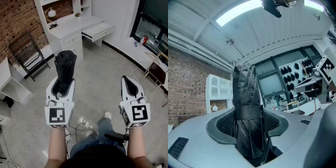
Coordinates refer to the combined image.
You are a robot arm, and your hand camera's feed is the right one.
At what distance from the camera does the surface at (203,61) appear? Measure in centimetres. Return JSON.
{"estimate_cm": 107.6}
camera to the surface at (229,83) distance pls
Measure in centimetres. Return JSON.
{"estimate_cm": 175.9}
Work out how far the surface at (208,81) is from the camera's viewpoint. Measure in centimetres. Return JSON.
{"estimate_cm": 95.9}
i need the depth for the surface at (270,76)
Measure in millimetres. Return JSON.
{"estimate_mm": 1897}
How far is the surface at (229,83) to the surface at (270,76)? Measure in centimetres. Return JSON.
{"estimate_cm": 160.6}
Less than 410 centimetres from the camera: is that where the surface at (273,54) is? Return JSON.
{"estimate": true}
